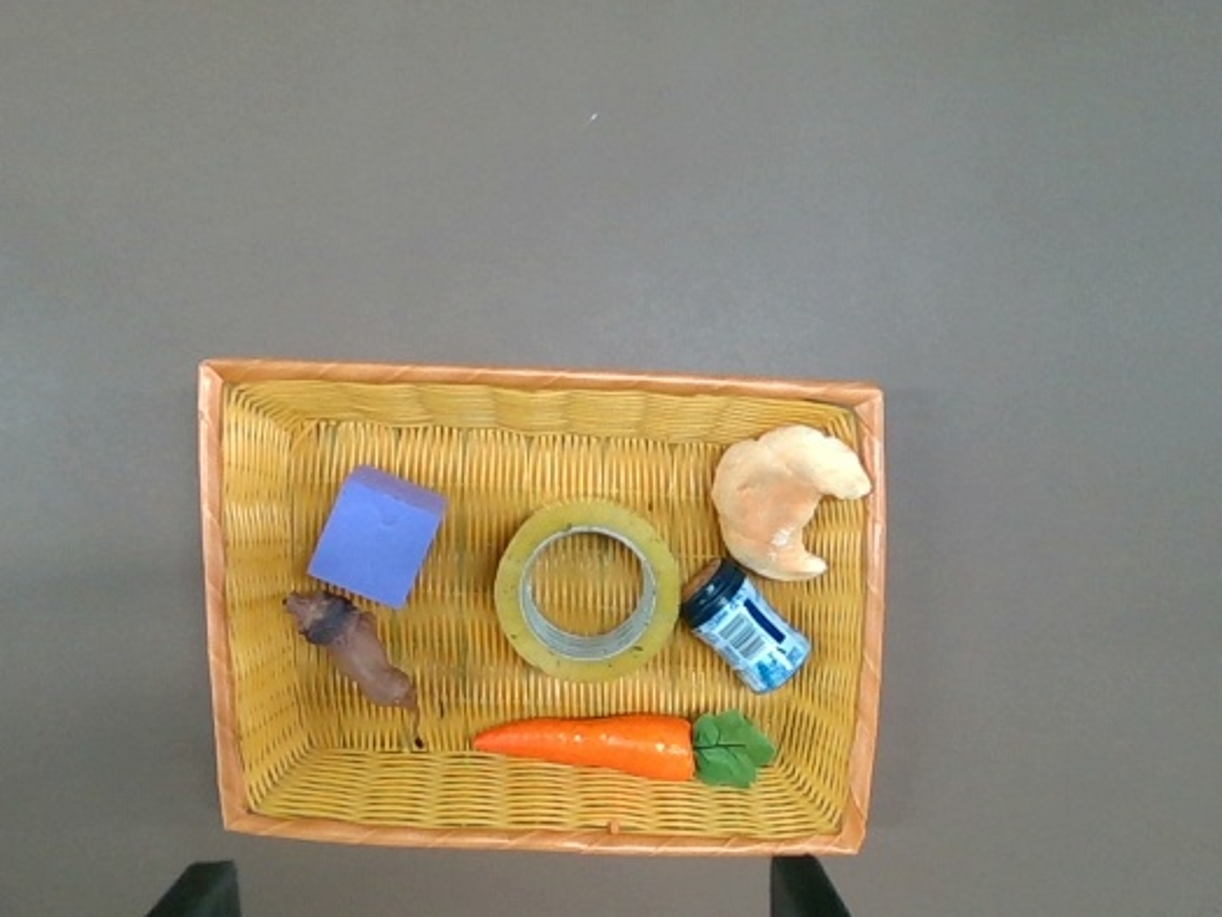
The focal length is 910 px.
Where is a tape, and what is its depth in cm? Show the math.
Position in the image: (574, 656)
Endpoints: (495, 590), (679, 590)
Span in pixels = 679 - 495 = 184 px
Physical span ≈ 11.0 cm
Distance = focal length * physical span / span in pixels = 910 * 11.0 / 184 = 54.4 cm
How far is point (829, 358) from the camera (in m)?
0.568
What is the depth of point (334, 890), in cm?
60.8
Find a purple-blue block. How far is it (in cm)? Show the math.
Position in the image: (378, 537)
Endpoints: (329, 515), (426, 556)
Span in pixels = sqrt((426 - 329)^2 + (556 - 515)^2) = 105 px
Physical span ≈ 5.9 cm
Distance = focal length * physical span / span in pixels = 910 * 5.9 / 105 = 51.1 cm
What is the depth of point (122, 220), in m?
0.556
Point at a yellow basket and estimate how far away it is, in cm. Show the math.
Position in the image: (320, 766)
Endpoints: (209, 599), (882, 621)
Span in pixels = sqrt((882 - 209)^2 + (621 - 599)^2) = 673 px
Physical span ≈ 38.9 cm
Distance = focal length * physical span / span in pixels = 910 * 38.9 / 673 = 52.6 cm
